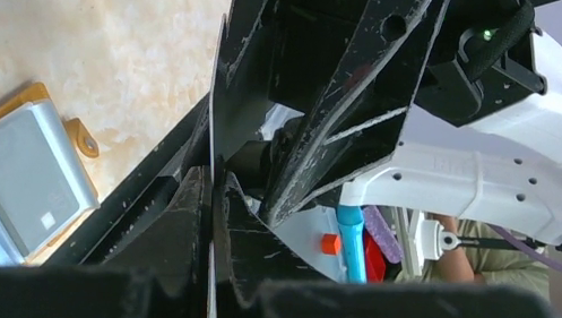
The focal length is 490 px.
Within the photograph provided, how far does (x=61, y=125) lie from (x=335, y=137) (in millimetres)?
223

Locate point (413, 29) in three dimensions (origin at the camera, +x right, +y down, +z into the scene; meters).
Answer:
(0.047, -0.047, 0.182)

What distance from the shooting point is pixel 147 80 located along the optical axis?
1.447 ft

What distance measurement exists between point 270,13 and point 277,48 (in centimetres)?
2.1

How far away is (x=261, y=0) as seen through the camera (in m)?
0.18

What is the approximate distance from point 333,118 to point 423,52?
1.77 inches

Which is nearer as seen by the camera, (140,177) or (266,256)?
(266,256)

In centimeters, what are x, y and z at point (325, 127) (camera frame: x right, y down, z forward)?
(1.4, -1.1, 17.2)

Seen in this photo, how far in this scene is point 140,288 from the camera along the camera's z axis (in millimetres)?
34

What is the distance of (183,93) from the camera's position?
0.49 meters

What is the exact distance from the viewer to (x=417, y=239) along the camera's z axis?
4.765 feet

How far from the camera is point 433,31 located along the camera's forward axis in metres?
0.18

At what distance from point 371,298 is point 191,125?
0.49 meters

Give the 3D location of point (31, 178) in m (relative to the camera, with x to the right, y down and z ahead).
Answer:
(-0.166, 0.013, 0.307)

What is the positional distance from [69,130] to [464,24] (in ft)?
0.88

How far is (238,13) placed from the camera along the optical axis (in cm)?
18.3

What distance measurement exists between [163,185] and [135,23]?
0.16 m

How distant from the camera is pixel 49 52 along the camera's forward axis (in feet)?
1.10

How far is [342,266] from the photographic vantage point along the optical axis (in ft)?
3.19

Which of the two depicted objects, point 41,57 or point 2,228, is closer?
point 2,228

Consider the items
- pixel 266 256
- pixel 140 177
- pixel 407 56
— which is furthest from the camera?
pixel 140 177

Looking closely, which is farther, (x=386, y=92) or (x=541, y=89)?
(x=541, y=89)

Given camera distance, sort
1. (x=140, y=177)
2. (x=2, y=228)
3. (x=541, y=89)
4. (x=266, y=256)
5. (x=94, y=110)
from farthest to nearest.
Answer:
(x=140, y=177), (x=94, y=110), (x=541, y=89), (x=2, y=228), (x=266, y=256)
